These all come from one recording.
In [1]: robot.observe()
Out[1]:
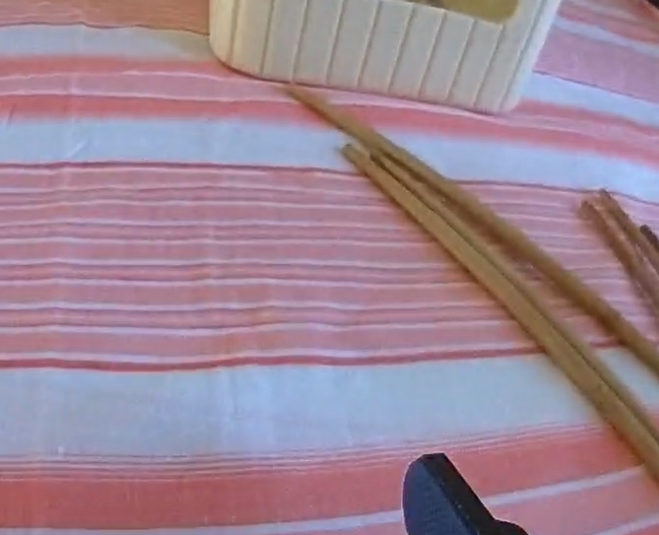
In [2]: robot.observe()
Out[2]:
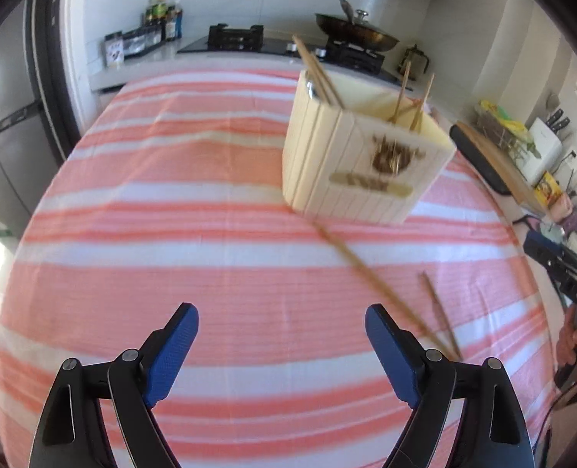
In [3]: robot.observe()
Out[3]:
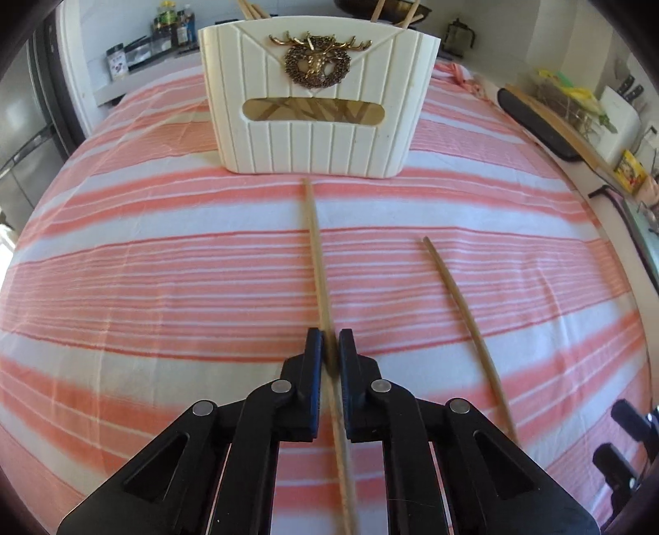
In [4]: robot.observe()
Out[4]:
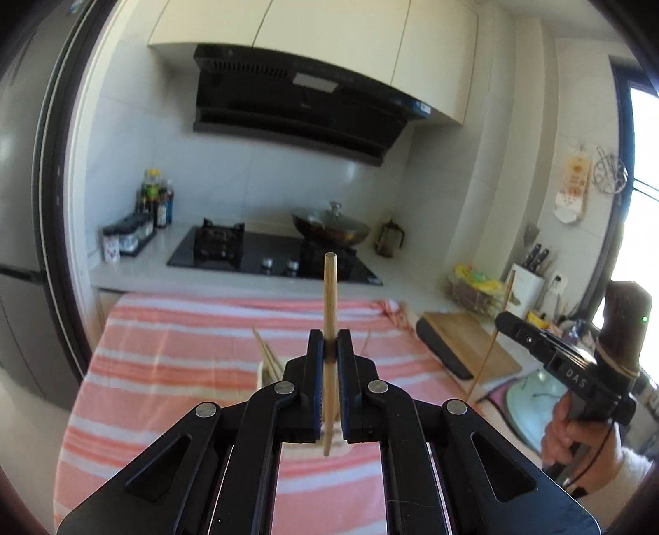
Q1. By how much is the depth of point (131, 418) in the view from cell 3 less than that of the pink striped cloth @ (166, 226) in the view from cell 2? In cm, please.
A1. 12.2

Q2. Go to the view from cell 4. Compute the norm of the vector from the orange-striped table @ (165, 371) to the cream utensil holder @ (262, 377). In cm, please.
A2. 24.3

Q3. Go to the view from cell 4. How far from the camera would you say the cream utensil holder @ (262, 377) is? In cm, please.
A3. 34.2

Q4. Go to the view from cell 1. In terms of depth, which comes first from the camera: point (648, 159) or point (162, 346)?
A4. point (162, 346)

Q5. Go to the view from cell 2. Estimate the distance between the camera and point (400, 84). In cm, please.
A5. 63.2

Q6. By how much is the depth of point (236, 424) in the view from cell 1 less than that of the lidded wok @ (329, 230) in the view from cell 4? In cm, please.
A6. 73.0

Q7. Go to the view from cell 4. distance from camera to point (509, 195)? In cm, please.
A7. 83.1

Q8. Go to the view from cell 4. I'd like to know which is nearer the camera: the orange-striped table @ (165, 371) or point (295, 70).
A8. orange-striped table @ (165, 371)

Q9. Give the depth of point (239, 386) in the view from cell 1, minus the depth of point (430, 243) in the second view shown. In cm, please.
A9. -11.9

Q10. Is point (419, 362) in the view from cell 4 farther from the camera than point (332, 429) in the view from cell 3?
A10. Yes

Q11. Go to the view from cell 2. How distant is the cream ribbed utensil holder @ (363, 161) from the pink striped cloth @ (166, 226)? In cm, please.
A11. 19.6

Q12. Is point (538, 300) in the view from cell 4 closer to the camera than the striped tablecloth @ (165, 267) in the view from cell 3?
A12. No

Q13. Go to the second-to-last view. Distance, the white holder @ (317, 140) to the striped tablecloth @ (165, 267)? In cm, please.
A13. 13.6

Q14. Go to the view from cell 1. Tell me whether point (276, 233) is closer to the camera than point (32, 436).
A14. No

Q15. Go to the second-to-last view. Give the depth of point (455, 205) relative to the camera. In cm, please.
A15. 18.8

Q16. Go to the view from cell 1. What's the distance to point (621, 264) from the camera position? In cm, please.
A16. 23.7

